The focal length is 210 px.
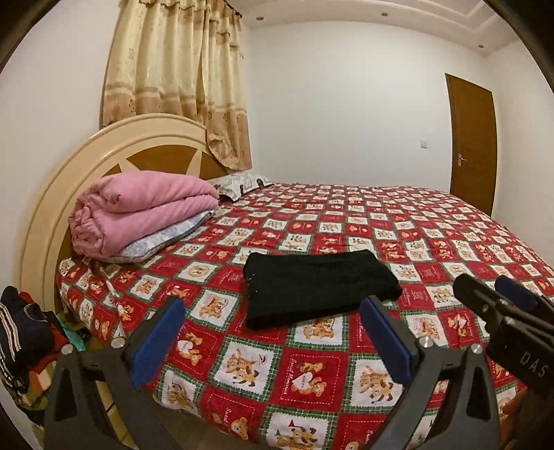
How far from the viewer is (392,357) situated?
0.069 m

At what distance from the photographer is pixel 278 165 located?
2448 mm

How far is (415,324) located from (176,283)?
49.6 centimetres

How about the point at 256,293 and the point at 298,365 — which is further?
the point at 256,293

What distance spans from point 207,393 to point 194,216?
655 mm

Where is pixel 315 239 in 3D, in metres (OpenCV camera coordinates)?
(0.136, 0.010, 0.640)

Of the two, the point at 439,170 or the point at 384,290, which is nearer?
the point at 384,290

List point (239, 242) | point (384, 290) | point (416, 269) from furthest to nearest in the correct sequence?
point (239, 242) > point (416, 269) > point (384, 290)

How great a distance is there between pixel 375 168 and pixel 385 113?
2.312ft

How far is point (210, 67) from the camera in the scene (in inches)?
49.62

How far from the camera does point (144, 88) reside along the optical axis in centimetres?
79.1

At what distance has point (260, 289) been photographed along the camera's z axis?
0.352 metres

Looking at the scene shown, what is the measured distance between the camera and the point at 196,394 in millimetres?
226

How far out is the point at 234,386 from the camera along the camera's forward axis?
235 mm

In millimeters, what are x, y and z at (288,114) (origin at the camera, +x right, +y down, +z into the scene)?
(210, -1435, 2194)

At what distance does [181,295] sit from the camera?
40.3 cm

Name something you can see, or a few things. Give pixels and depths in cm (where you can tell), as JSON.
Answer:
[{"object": "patterned pillow", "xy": [239, 183], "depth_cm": 122.2}, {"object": "folded pink blanket", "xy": [139, 211], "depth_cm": 53.7}, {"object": "red teddy-bear quilt", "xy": [398, 225], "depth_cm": 72.1}, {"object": "cream headboard", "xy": [104, 149], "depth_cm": 65.6}, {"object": "black pants", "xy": [317, 289], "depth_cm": 35.5}, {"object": "brown door", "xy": [471, 142]}]

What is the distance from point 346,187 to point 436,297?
121.9cm
